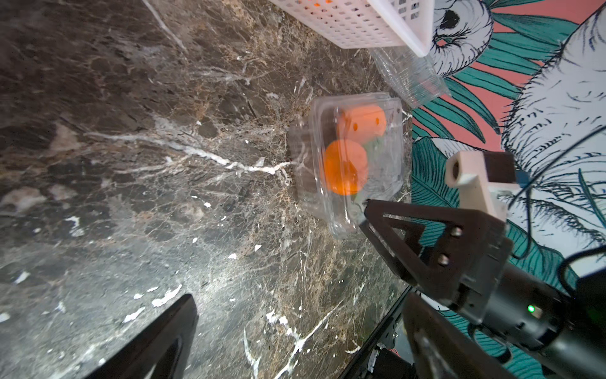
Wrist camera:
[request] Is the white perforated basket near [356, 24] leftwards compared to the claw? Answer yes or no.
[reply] No.
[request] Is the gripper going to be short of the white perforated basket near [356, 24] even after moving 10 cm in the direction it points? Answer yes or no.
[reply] Yes.
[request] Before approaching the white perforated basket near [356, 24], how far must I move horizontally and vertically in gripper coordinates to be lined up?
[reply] 6.0 cm right, then 12.6 cm up.
